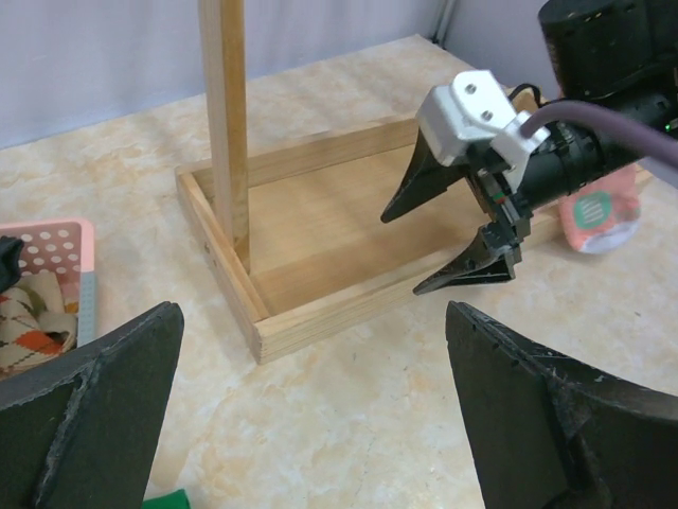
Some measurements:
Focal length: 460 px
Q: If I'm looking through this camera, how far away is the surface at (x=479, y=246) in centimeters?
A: 31
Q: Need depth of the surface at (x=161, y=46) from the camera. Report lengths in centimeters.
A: 62
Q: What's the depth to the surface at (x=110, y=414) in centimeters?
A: 9
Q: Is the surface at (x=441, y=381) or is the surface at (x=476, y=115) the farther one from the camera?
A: surface at (x=441, y=381)
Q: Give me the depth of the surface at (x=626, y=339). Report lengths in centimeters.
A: 50
